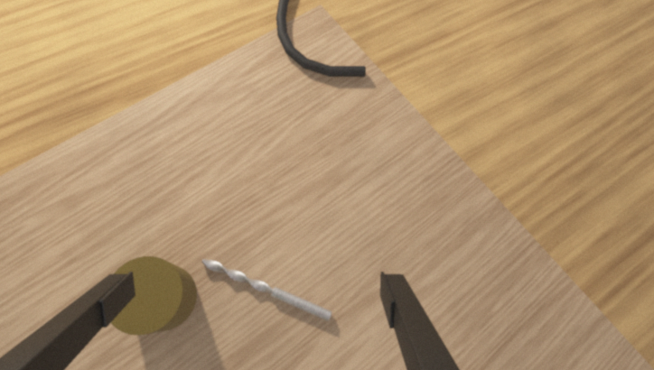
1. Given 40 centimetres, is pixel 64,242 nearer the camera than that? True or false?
true
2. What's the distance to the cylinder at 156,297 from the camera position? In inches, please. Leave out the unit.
6.2
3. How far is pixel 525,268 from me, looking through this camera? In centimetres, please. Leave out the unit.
21.7
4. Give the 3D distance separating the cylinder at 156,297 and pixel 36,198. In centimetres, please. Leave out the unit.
9.8
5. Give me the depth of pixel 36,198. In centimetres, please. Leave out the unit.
19.3
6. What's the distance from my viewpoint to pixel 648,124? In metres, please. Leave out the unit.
0.261
